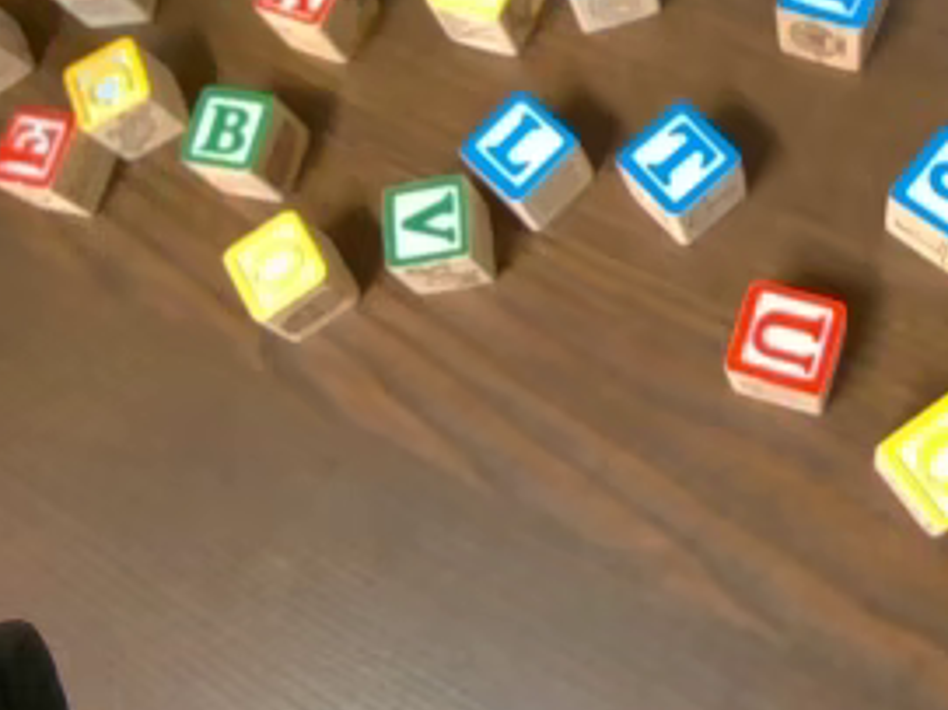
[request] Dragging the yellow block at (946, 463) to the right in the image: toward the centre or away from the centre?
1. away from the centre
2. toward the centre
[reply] 1.
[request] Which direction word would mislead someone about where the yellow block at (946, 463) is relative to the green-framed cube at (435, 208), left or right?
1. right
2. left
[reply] 2.
